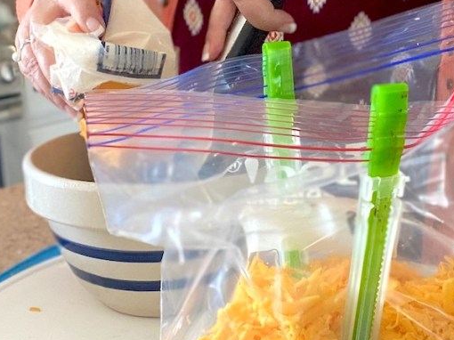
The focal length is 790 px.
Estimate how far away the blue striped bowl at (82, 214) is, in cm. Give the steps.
Opposite edges: (37, 145), (155, 317)
Actual span: about 15.4 cm
Span in pixels = sqrt((155 - 37)^2 + (317 - 145)^2) = 209 px
Distance from the camera = focal length * actual span / span in pixels = 790 * 15.4 / 209 = 58.2 cm
